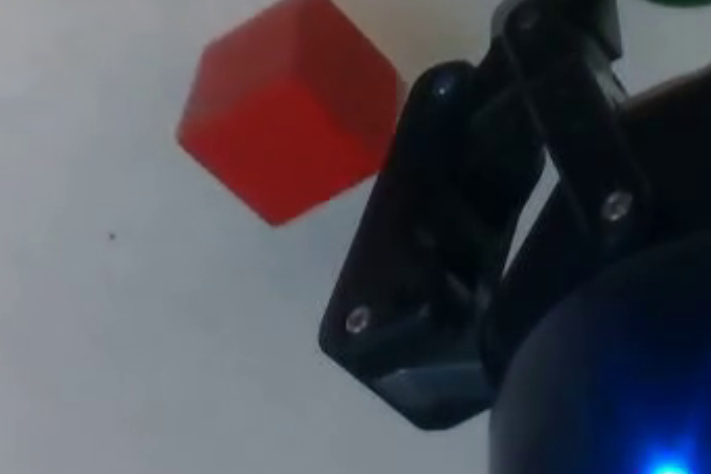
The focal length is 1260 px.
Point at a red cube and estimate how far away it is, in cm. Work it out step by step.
Location: (290, 115)
Edge pixels: (219, 178), (366, 39)
Span in the image = sqrt((366 - 219)**2 + (178 - 39)**2) = 202 px
Real span ~ 6.7 cm
Distance from the camera = focal length * real span / span in the image = 1260 * 6.7 / 202 = 41.8 cm
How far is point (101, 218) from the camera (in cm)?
49.3
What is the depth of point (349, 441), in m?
0.58
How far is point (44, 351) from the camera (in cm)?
54.2
